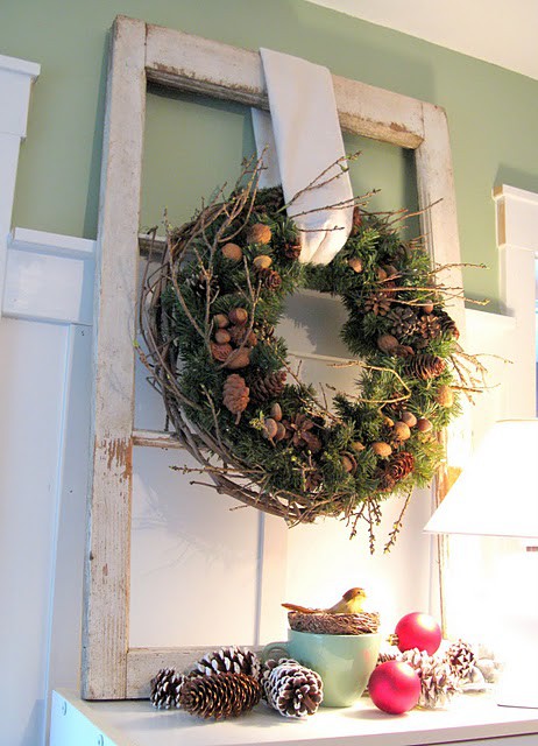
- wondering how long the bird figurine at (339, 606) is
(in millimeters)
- Around 100 mm, longest side.
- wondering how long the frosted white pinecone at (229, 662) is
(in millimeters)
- Around 78 mm, longest side.
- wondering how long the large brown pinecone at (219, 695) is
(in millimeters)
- Around 92 mm, longest side.
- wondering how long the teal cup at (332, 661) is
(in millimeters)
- Around 125 mm, longest side.
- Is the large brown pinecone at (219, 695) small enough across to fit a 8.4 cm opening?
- Yep
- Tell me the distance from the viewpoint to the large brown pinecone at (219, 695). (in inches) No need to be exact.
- Close to 58 in.
